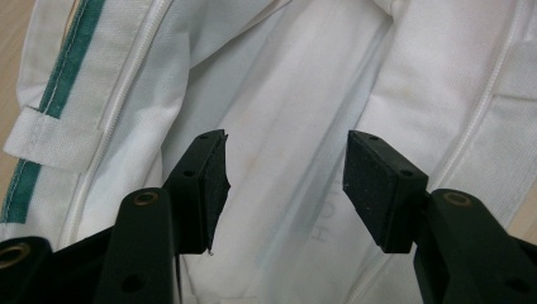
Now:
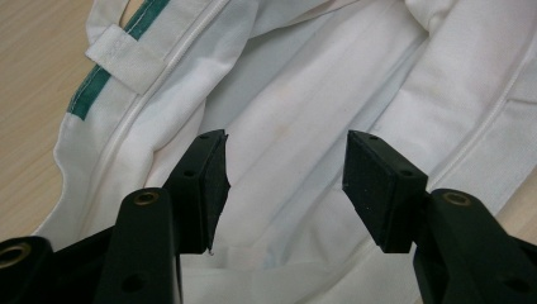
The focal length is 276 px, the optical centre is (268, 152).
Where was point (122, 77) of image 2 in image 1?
[55, 163]
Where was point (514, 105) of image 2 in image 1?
[502, 103]
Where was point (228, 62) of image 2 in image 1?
[174, 105]
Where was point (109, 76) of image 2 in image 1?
[40, 166]
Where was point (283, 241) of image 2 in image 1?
[272, 290]
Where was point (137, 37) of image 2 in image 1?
[57, 114]
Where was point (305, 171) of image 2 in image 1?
[285, 204]
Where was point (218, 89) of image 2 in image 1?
[176, 126]
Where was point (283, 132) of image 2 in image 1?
[253, 164]
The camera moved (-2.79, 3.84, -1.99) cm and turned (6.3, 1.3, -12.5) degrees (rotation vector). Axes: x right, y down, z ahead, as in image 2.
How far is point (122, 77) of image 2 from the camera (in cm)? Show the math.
Same point in image 1: (55, 163)
Lens distortion: small
Corrected for the turn = (55, 163) rotated by (-6.3, -1.3, 12.5) degrees = (44, 146)
Disparity in x = 44 − 122 = -78 px
Pixels from centre = 44 − 268 = -224 px
Depth = (focal length × move right − pixels from centre × move ahead) ÷ disparity = (276 × (-2.79) − (-224) × (-1.99)) ÷ (-78) = (-770.04 − 445.76) ÷ (-78) = -1215.8 ÷ (-78) = 15.6 cm
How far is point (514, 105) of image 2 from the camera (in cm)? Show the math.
Same point in image 1: (502, 103)
Lens distortion: small
Corrected for the turn = (502, 103) rotated by (-6.3, -1.3, 12.5) degrees = (492, 184)
Disparity in y = 184 − 105 = 79 px
Pixels from centre = 184 − 152 = 32 px
Depth = (focal length × move down − pixels from centre × move ahead) ÷ disparity = (276 × 3.84 − 32 × (-1.99)) ÷ 79 = (1059.84 − (-63.68)) ÷ 79 = 1123.52 ÷ 79 = 14.2 cm
